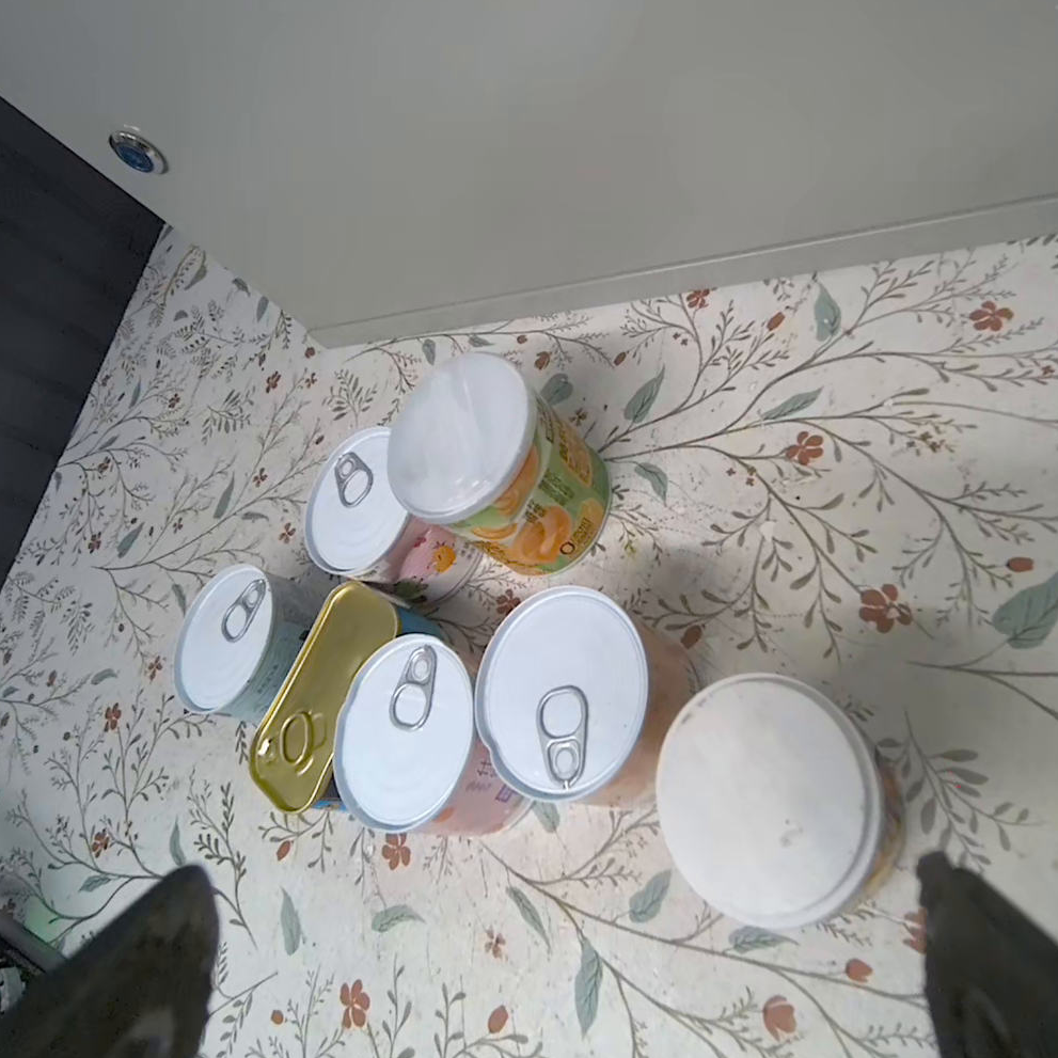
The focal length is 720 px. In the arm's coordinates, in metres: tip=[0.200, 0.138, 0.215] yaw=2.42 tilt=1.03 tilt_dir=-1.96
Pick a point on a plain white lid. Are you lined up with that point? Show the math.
Plain white lid: at (763, 788)
Where the gripper would land if lowered vertically: (794, 901)
Error right in the image ≈ -0.005 m
Error up in the image ≈ 0.027 m
Image right, in the arm's axes = (cos(yaw), sin(yaw)) = (cos(2.42), sin(2.42)) = (-0.751, 0.661)
Image up, in the arm's axes = (-sin(yaw), cos(yaw)) = (-0.661, -0.751)
Move = error right × image right + error up × image up = -0.005 × (-0.751, 0.661) + 0.027 × (-0.661, -0.751) = (-0.014, -0.024) m
New position = tip + move = (0.200, 0.138) + (-0.014, -0.024) = (0.186, 0.114) m
Distance to move = √((-0.014)² + (-0.024)²) = 0.028 m
Lined up (within 0.02 m)? 0.028 ≥ 0.02, so no
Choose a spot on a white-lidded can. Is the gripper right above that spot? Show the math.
White-lidded can: at (414, 774)
Where the gripper would land if lowered vertically: (794, 901)
Error right in the image ≈ -0.150 m
Error up in the image ≈ 0.043 m
Image right, in the arm's axes = (cos(yaw), sin(yaw)) = (cos(2.42), sin(2.42)) = (-0.751, 0.661)
Image up, in the arm's axes = (-sin(yaw), cos(yaw)) = (-0.661, -0.751)
Move = error right × image right + error up × image up = -0.150 × (-0.751, 0.661) + 0.043 × (-0.661, -0.751) = (0.084, -0.131) m
New position = tip + move = (0.200, 0.138) + (0.084, -0.131) = (0.284, 0.007) m
Distance to move = √(0.084² + (-0.131)²) = 0.156 m
Lined up (within 0.02 m)? 0.156 ≥ 0.02, so no
